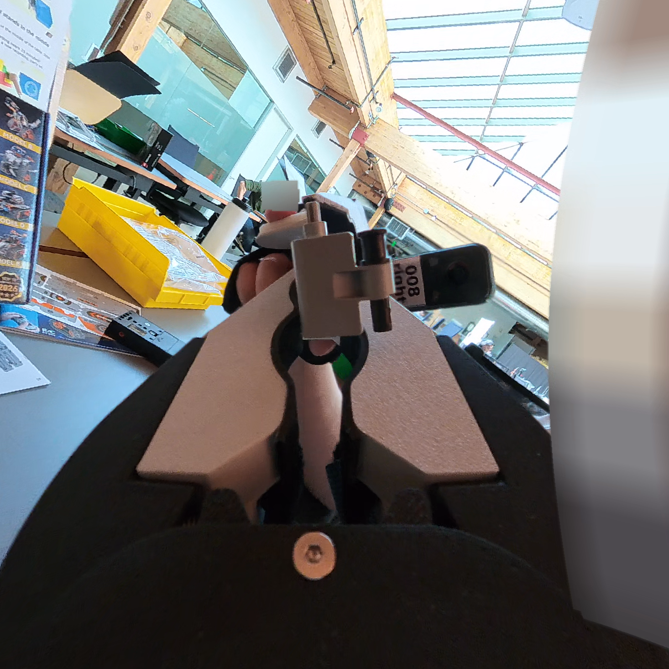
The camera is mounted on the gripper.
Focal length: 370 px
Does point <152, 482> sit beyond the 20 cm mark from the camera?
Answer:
nope
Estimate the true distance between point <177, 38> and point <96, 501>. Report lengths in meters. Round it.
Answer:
That's roughly 5.81 m.
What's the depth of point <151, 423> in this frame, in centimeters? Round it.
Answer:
Somewhere near 7 cm.
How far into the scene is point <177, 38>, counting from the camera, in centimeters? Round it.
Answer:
Depth: 411 cm.
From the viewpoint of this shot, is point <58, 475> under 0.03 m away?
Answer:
nope
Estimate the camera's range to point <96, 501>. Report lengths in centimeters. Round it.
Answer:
Estimated at 6 cm.
